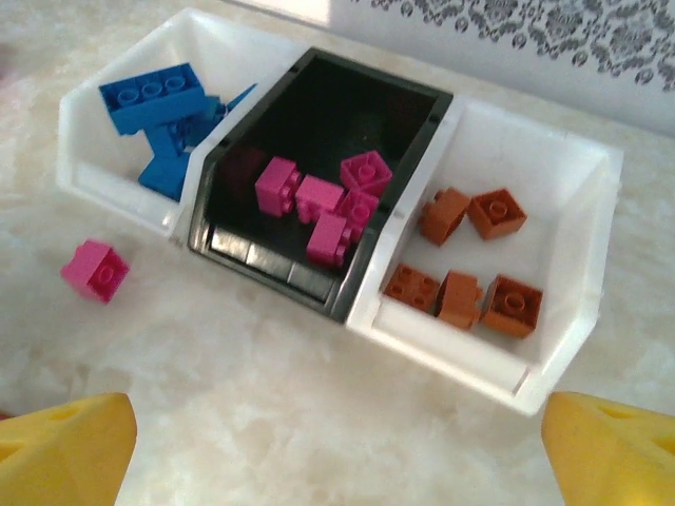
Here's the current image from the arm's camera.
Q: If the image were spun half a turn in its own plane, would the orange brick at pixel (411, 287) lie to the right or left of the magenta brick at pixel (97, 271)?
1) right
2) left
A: 2
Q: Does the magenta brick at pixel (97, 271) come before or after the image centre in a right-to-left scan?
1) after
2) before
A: 1
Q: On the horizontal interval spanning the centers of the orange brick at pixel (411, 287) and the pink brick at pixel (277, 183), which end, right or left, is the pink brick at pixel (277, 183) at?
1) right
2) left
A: 2
